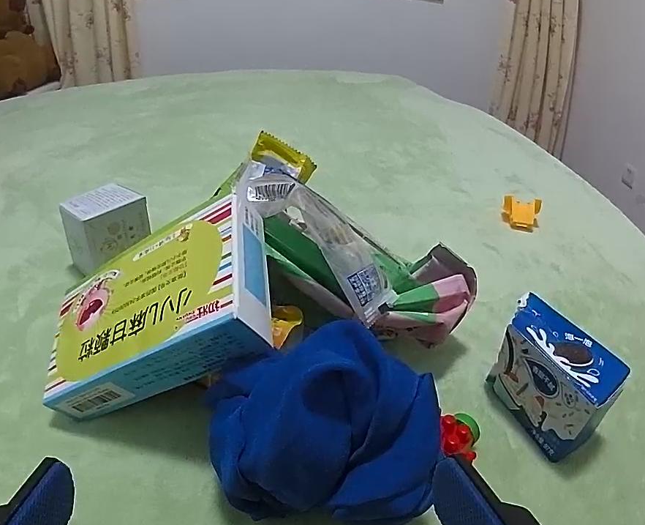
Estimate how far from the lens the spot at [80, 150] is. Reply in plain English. The depth at the spot at [80, 150] is 70 cm.
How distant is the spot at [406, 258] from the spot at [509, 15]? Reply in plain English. Measured point to point, the spot at [509, 15] and the spot at [406, 258] are 224 cm apart.
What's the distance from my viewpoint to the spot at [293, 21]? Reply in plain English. The picture puts the spot at [293, 21] at a depth of 203 cm.
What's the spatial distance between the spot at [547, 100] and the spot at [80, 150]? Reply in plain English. The Euclidean distance from the spot at [547, 100] to the spot at [80, 150] measures 229 cm.
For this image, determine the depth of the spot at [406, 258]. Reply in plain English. Along the camera's viewing axis, the spot at [406, 258] is 41 cm out.
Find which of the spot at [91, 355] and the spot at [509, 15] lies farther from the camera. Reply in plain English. Of the spot at [91, 355] and the spot at [509, 15], the camera is farther from the spot at [509, 15].
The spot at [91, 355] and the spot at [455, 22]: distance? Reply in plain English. The estimated distance from the spot at [455, 22] to the spot at [91, 355] is 243 cm.
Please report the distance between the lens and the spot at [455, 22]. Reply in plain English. Measured from the camera, the spot at [455, 22] is 206 cm away.
